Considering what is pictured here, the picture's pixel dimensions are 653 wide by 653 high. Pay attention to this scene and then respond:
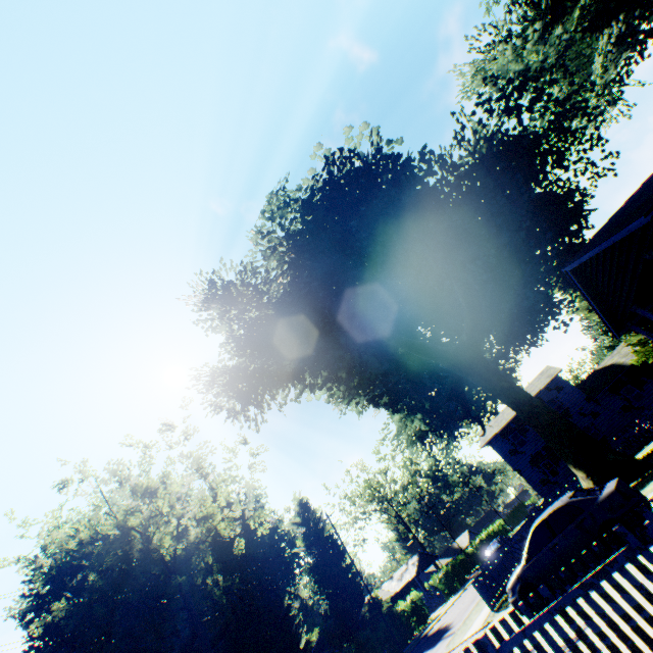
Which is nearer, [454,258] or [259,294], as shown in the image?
[454,258]

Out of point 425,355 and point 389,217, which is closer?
point 389,217

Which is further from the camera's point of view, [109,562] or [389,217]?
[109,562]

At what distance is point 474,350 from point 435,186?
10.7m

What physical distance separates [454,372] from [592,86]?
18.3 meters

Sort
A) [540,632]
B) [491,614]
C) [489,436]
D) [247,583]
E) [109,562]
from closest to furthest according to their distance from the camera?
[540,632] → [491,614] → [109,562] → [489,436] → [247,583]

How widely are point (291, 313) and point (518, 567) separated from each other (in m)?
16.4

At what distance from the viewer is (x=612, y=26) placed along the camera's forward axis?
25781 millimetres

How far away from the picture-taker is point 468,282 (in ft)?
64.2

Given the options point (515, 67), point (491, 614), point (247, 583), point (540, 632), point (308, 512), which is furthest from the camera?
point (247, 583)

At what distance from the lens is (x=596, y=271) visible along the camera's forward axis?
41.2ft

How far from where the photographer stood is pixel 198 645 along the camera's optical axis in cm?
4534

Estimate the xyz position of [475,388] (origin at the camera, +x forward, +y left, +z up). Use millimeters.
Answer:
(25859, -11839, -4889)

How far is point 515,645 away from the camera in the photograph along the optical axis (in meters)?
4.55

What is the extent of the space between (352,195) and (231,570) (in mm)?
54483

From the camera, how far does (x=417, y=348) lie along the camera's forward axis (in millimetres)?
20359

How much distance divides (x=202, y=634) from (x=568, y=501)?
2748 cm

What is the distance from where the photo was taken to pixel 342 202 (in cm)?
1859

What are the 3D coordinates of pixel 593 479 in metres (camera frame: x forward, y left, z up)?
(17.23, -14.08, -8.05)

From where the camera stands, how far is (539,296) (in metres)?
17.9

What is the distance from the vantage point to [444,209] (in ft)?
54.0

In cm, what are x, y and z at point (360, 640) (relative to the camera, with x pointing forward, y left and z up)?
(2784, -291, -2676)

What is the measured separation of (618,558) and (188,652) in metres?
60.9
